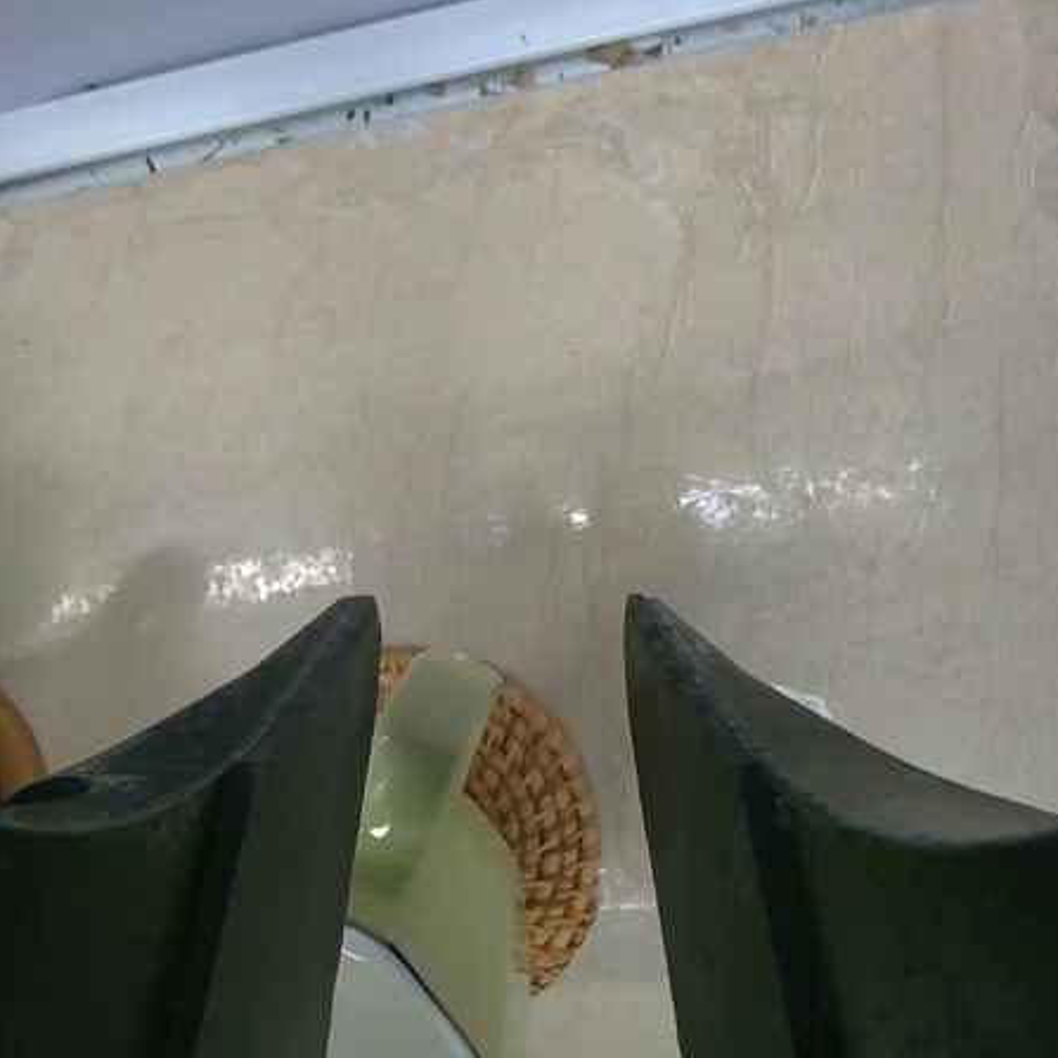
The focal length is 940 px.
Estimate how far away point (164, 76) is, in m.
0.283
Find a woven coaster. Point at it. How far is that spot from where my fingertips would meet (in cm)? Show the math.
Where the fingertips would meet: pixel (497, 616), depth ≈ 14.9 cm
Woven coaster: pixel (526, 779), depth ≈ 25.2 cm
Ahead = object depth - fingertip depth = 25.2 - 14.9 = 10.3 cm
Right of the fingertips ≈ 0.7 cm
Down from the fingertips ≈ 5.7 cm
Total distance = √(ahead² + right² + down²) = √(10.3² + 0.7² + 5.7²) = 11.8 cm
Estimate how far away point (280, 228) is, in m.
0.263
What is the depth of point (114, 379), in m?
0.270
